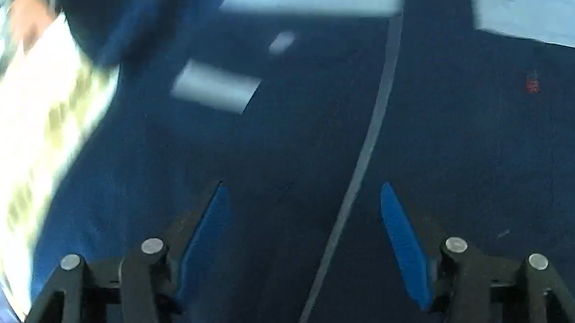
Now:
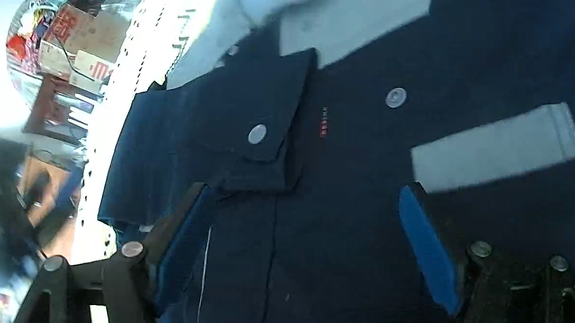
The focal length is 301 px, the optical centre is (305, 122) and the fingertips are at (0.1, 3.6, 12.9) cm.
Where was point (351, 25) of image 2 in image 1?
[551, 24]
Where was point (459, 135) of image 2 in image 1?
out of view
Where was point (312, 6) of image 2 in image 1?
out of view
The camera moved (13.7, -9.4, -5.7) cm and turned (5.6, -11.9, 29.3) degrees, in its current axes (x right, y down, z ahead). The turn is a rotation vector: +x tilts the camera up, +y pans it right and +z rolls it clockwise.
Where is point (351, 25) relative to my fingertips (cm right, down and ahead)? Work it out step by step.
Match in image 1: (551, 24)
Lens distortion: too large to triangulate
Depth ≈ 19.4 cm
Right of the camera ≈ 3.1 cm
Down from the camera ≈ -6.5 cm
Offset = (right, down, depth) − fingertips = (3.1, -6.5, 19.4) − (0.1, 3.6, 12.9) = (3.0, -10.1, 6.5) cm
Is that point where the fingertips would close? no
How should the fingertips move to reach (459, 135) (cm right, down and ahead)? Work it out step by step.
Match in image 1: out of view, so can't triangulate
Depth ≈ 12.2 cm
Right of the camera ≈ 6.9 cm
Down from the camera ≈ 0.6 cm
Offset = (right, down, depth) − fingertips = (6.9, 0.6, 12.2) − (0.1, 3.6, 12.9) = (6.8, -3.0, -0.7) cm
Is that point where the fingertips would close? no
